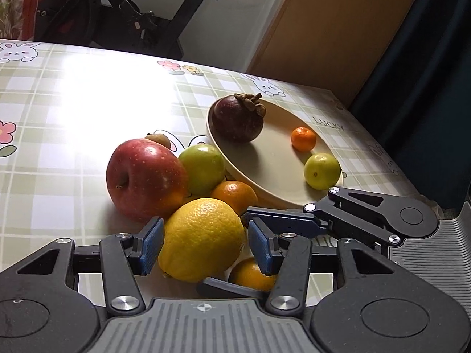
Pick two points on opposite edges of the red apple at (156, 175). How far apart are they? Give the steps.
Actual span: about 5.9 cm
Edges: (107, 188), (184, 169)
Span in pixels = sqrt((184 - 107)^2 + (188 - 169)^2) = 79 px
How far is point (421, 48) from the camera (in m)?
0.50
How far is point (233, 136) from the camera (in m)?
0.31
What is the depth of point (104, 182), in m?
0.23
